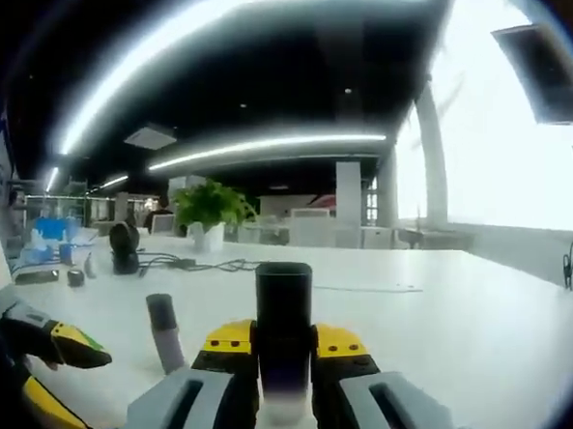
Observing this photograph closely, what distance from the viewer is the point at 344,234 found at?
4.931ft

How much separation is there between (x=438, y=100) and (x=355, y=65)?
102.0 cm

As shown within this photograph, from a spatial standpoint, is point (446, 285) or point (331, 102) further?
point (331, 102)

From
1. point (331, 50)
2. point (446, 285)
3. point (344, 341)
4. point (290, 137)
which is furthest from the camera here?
point (290, 137)

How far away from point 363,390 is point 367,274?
1.621 ft

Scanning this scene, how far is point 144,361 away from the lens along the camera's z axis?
134 millimetres

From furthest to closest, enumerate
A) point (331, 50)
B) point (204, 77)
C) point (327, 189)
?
point (327, 189)
point (204, 77)
point (331, 50)

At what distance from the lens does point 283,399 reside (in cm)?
7.6

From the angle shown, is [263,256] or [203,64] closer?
[263,256]

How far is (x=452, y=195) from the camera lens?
4.312ft

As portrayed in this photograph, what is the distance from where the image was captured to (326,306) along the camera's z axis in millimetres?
316

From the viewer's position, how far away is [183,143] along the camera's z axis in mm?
3575

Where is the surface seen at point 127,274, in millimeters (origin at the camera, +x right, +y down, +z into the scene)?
(-418, 150, 395)

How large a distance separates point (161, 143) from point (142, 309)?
3898 millimetres

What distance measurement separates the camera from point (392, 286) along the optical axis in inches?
15.12

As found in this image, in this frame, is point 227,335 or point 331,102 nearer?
point 227,335

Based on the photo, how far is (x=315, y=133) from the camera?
3.571 m

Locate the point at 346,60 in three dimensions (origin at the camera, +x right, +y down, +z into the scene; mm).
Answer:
(640, -1722, 1719)

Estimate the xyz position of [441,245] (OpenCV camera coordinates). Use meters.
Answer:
(1.157, 0.221, 1.201)

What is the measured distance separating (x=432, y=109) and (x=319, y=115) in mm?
1846

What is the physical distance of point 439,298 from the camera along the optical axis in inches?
11.24

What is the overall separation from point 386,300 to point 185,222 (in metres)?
0.742

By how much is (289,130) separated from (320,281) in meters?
3.468
